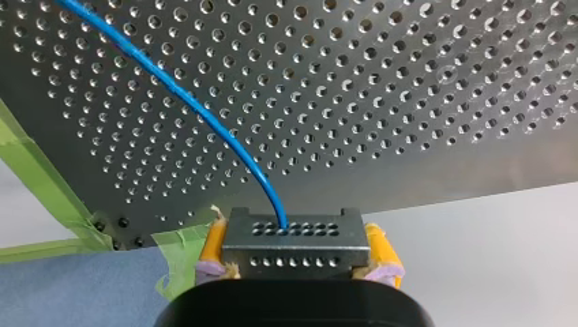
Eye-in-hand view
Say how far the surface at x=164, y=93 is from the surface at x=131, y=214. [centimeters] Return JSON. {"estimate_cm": 15.3}
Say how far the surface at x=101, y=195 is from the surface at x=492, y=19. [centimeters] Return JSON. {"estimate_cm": 36.5}
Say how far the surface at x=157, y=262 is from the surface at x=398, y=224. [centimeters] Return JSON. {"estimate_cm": 34.9}
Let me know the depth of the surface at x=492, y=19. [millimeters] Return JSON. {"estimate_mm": 272}
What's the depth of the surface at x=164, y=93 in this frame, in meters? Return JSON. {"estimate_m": 0.324}
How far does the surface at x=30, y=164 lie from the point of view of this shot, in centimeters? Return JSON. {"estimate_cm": 38.2}
